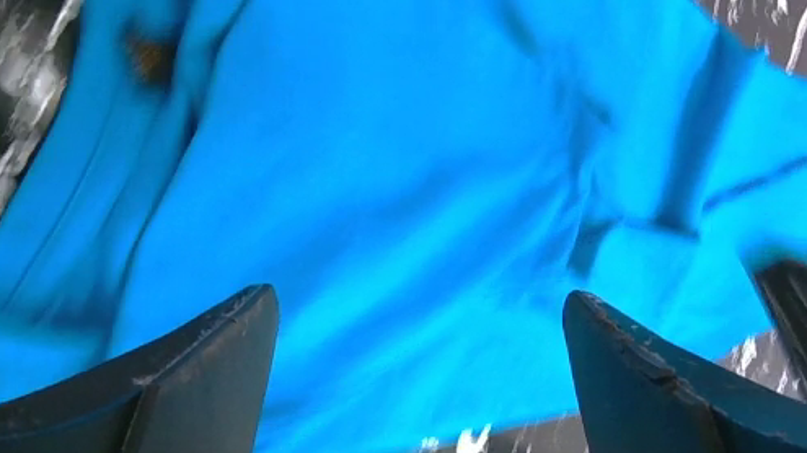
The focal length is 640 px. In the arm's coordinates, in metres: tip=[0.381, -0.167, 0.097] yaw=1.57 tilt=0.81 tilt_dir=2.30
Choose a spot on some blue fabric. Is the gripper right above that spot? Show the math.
Blue fabric: pixel (449, 109)
Going straight down, the gripper lands at: (281, 217)
Error right in the image: about 0.071 m
Error up in the image: about 0.026 m
Image right, in the arm's axes = (cos(yaw), sin(yaw)) = (cos(1.57), sin(1.57)) = (0.001, 1.000)
Image up, in the arm's axes = (-sin(yaw), cos(yaw)) = (-1.000, 0.001)
Move = error right * image right + error up * image up = 0.071 * (0.001, 1.000) + 0.026 * (-1.000, 0.001) = (-0.026, 0.071) m
Goal = tip + move = (0.381, -0.167) + (-0.026, 0.071) = (0.355, -0.096) m
Distance to move = sqrt((-0.026)^2 + 0.071^2) = 0.076 m
Lined up (within 0.02 m)? 0.076 >= 0.02, so no
